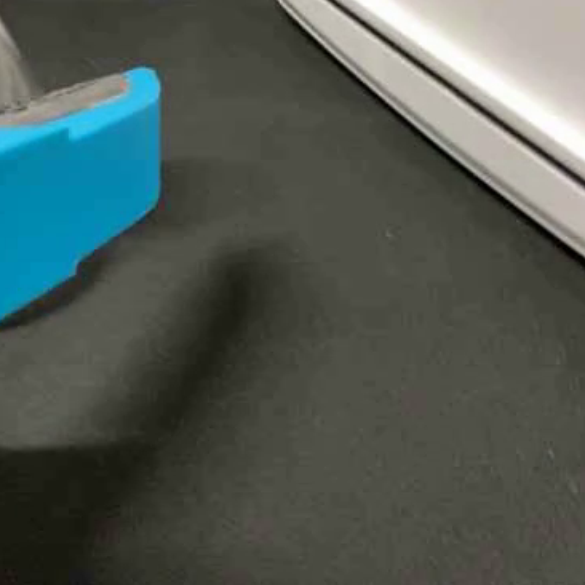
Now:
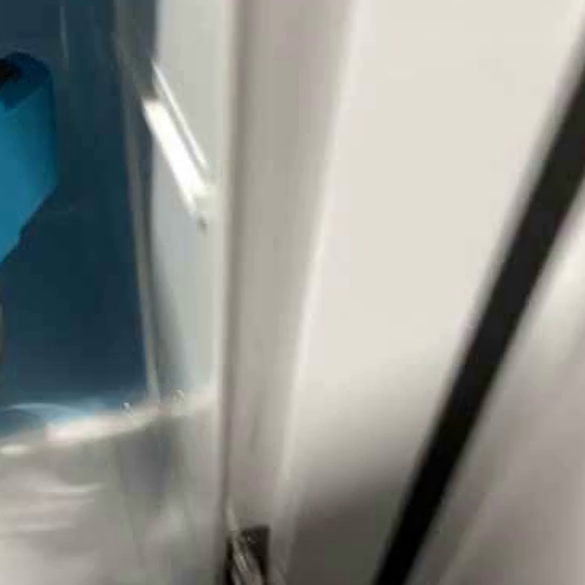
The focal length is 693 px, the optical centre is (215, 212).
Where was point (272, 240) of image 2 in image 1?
out of view
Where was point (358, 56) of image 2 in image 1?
out of view
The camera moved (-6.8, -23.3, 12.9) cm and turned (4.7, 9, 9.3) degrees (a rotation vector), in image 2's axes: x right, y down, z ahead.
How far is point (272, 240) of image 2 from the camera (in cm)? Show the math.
Same point in image 1: out of view, so can't triangulate
Depth ≈ 11.8 cm
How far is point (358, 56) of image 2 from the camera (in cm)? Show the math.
Same point in image 1: out of view, so can't triangulate
Depth ≈ 8.8 cm
